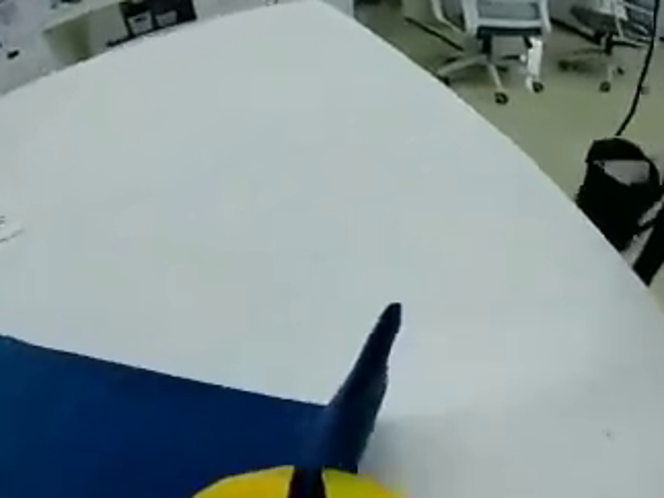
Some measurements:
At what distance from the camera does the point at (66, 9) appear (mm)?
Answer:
1836 mm
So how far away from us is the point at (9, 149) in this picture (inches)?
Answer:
19.7 in
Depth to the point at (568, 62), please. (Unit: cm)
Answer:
241.9 cm
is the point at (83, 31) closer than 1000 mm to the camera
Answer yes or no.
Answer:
No
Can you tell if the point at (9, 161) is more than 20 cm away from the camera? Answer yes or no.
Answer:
Yes
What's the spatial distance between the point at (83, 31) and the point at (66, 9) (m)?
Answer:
0.304 m
